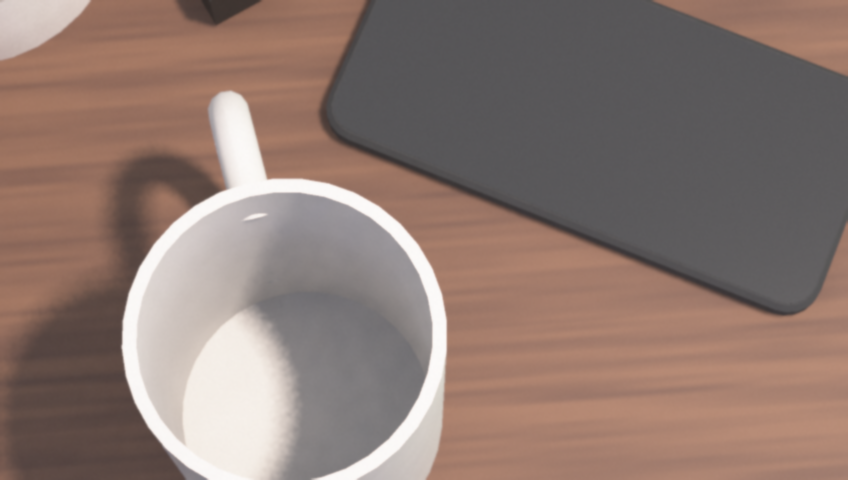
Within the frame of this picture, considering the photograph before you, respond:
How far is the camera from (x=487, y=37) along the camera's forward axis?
2.055ft

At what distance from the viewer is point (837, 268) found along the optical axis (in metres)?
0.619

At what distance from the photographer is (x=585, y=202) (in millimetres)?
615

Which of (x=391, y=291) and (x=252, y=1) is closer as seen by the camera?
(x=391, y=291)

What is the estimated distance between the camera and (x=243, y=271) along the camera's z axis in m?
0.575

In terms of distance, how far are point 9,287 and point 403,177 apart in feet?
0.371

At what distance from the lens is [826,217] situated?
0.614 meters

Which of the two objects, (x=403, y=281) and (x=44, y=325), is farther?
(x=44, y=325)

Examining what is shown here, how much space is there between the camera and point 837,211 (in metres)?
0.614

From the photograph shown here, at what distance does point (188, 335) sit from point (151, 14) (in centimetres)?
10.6

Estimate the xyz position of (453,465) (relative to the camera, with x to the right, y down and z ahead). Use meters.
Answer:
(0.008, 0.061, 0.605)

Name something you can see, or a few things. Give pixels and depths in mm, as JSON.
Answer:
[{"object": "mug", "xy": [286, 330], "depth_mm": 610}]

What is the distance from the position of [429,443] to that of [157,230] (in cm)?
11.4

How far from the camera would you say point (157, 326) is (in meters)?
0.537

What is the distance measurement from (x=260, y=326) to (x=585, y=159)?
0.101m

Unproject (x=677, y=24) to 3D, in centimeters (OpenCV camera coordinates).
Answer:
(7.1, -6.0, 62.7)

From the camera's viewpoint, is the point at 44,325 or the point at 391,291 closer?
the point at 391,291

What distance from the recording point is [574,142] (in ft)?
2.031
